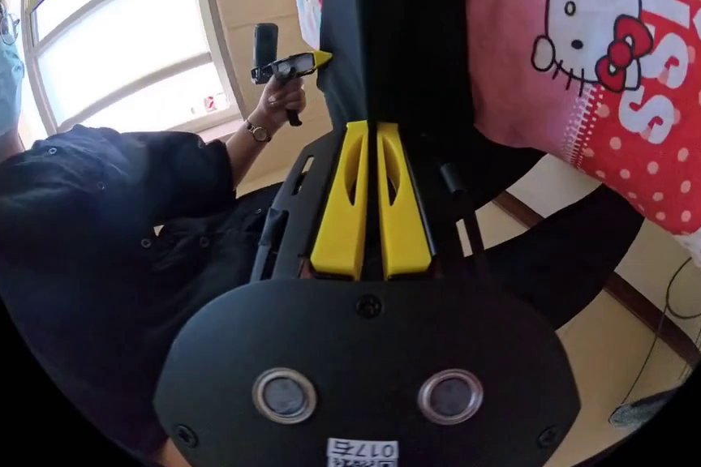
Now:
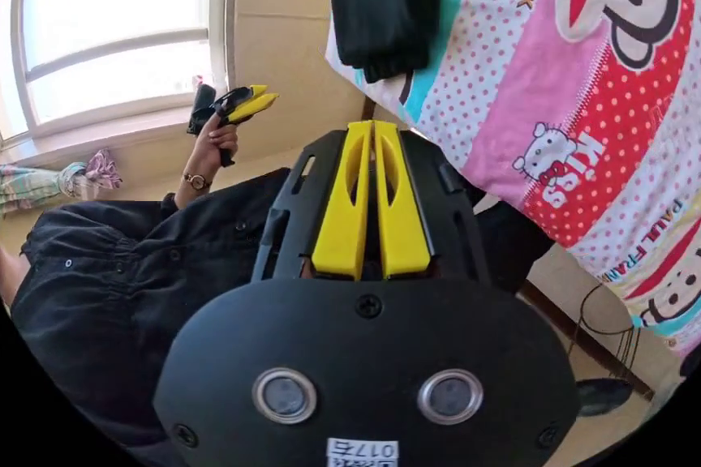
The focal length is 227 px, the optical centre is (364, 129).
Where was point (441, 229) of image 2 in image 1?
on the gripper
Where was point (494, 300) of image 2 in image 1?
on the gripper
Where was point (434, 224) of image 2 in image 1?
on the gripper
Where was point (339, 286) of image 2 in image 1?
on the gripper
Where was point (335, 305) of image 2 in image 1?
on the gripper
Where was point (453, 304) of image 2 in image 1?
on the gripper
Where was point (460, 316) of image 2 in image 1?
on the gripper
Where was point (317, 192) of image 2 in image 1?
on the gripper
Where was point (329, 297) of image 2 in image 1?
on the gripper
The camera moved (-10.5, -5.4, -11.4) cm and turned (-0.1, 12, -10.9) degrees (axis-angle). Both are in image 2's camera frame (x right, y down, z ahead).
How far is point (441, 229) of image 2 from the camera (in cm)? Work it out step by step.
In image 1: it moves with the camera, so can't triangulate
Depth by eye ≈ 6.6 cm
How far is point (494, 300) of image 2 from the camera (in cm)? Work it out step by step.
In image 1: it moves with the camera, so can't triangulate
Depth by eye ≈ 4.2 cm
